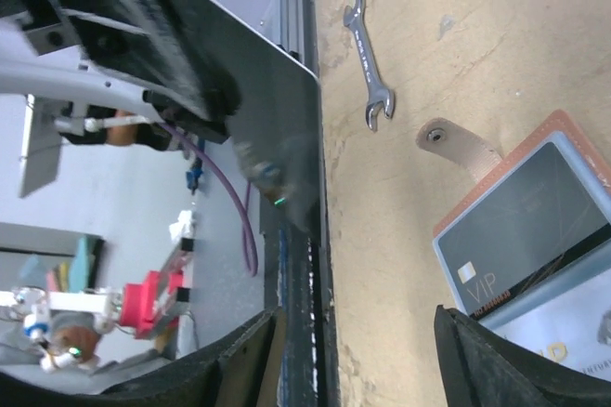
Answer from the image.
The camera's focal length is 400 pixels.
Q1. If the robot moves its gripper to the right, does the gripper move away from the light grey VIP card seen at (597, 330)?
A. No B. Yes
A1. A

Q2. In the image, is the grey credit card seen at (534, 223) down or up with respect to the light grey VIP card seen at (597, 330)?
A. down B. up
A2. B

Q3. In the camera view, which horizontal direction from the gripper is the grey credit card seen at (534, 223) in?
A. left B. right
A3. B

